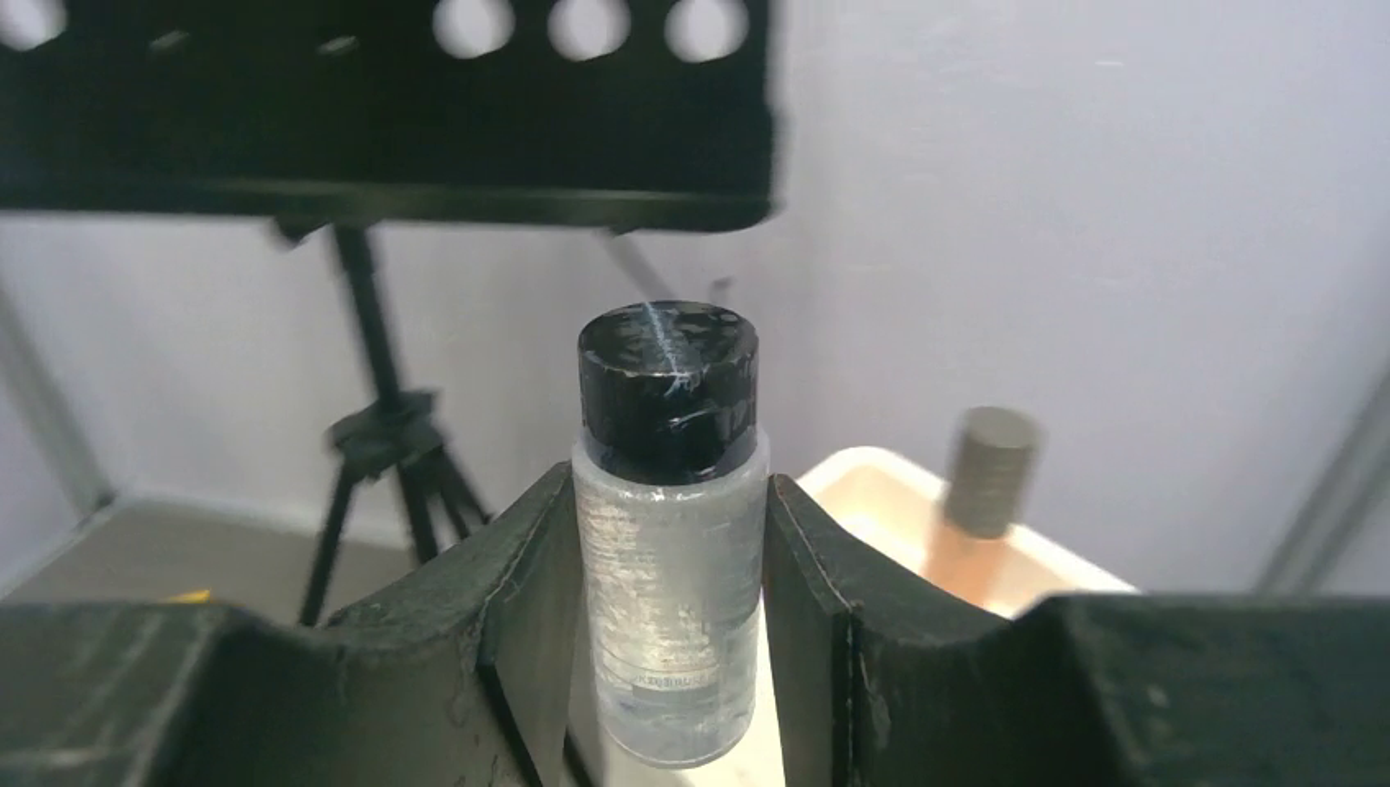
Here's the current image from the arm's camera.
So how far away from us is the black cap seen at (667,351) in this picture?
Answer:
109 millimeters
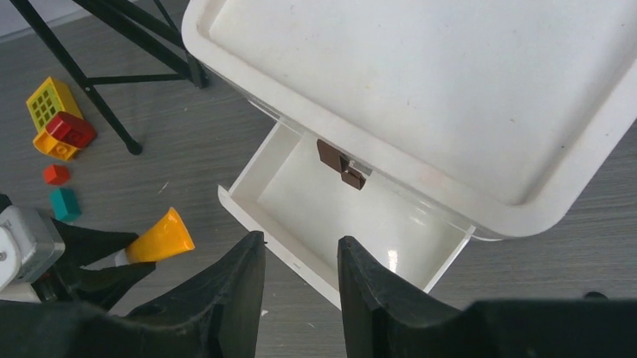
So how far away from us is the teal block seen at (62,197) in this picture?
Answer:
589 millimeters
